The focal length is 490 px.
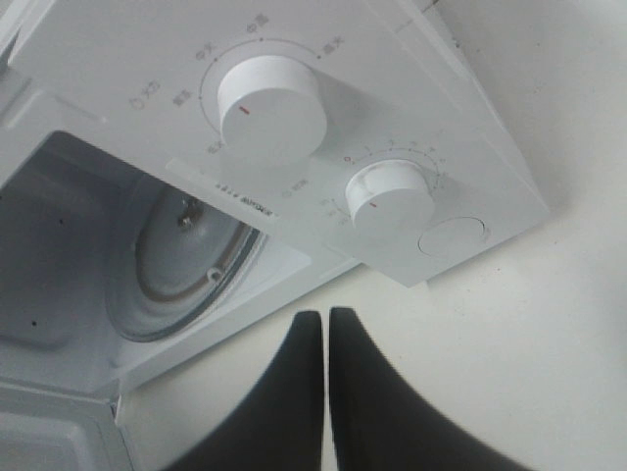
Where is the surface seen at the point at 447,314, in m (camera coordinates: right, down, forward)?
(0.080, 0.058, 0.295)

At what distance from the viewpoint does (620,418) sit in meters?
0.218

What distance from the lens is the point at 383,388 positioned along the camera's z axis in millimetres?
80

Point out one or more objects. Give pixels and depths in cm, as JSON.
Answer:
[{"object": "round push button", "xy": [454, 237], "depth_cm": 26.5}]

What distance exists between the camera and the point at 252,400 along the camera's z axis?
80 mm

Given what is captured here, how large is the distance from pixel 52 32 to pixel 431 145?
0.468 feet

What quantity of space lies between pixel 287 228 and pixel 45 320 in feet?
1.079

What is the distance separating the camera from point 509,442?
0.241 m

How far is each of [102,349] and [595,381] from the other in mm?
400

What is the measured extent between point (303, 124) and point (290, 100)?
1.1cm

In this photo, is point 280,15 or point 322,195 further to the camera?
point 322,195

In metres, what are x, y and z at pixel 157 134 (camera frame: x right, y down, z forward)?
(-0.058, -0.030, 0.181)

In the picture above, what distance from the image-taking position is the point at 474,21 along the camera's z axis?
1.261 ft

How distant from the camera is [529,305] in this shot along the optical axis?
26.7 cm

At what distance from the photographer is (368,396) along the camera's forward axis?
7.8cm

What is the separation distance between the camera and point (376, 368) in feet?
0.281

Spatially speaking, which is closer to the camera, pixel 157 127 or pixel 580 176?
pixel 157 127

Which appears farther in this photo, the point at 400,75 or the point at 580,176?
the point at 580,176
